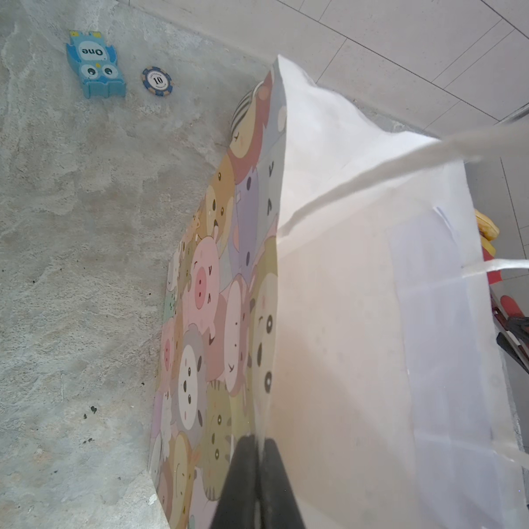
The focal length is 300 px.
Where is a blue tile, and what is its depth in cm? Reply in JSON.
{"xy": [94, 64], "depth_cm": 34.5}
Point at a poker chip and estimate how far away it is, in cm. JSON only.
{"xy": [158, 80], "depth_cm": 39.4}
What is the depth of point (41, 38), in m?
0.342
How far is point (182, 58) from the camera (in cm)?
42.1
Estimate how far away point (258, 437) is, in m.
0.086
